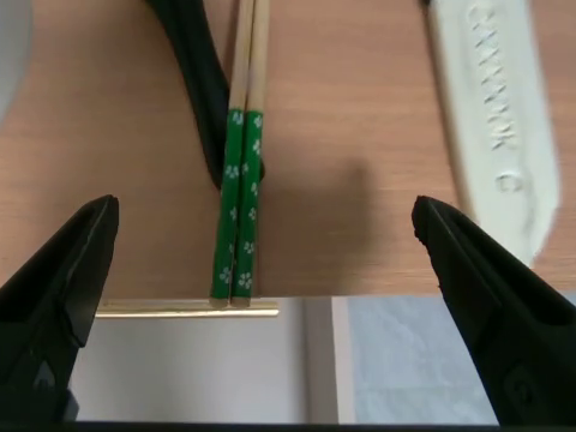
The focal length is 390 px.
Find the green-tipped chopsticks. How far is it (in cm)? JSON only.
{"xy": [244, 180], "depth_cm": 15.7}
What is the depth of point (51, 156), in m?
0.166
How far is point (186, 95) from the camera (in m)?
0.180
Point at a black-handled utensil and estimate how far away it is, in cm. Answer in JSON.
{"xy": [199, 97], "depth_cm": 16.8}
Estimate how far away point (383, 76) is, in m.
0.198
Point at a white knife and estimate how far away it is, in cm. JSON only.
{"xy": [492, 120], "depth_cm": 18.8}
